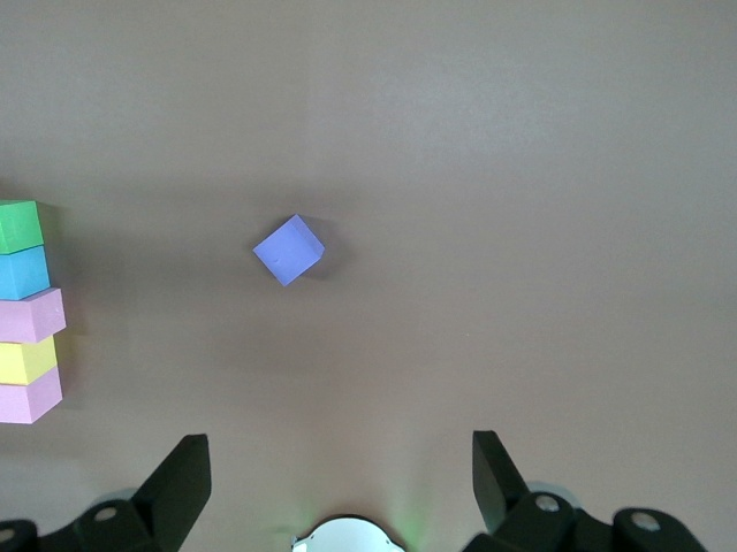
[request] I want to know how far the spot at pixel <363, 96> is from the camera. (in cm)
[reply] Approximately 54.9 centimeters.
[request] I'd like the distance from the camera to the spot at pixel <716, 412>. (in cm)
[reply] Approximately 66.6 centimeters.
[request] Compute the norm of the vector from the spot at pixel <454, 68> to the spot at pixel <363, 96>. (in cm)
[reply] Approximately 11.5 centimeters.
[request] dist the spot at pixel <115, 191> to the spot at pixel <97, 140>? (in cm)
[reply] Approximately 6.6 centimeters.
[request] How far does the spot at pixel <67, 168> lie from the point of view of this shot? (in cm)
[reply] Approximately 58.1 centimeters.
[request] Depth of the spot at pixel <115, 191> from the viewer? (in cm)
[reply] Approximately 58.8 centimeters.
